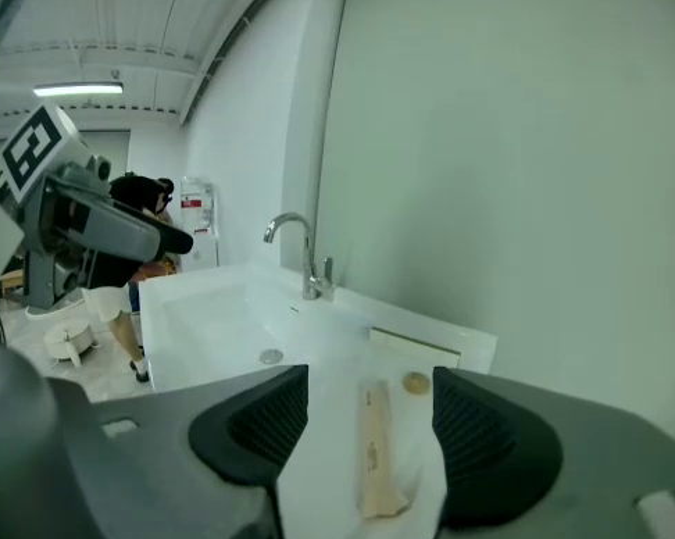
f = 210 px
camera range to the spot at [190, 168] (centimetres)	237
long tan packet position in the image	[375, 449]
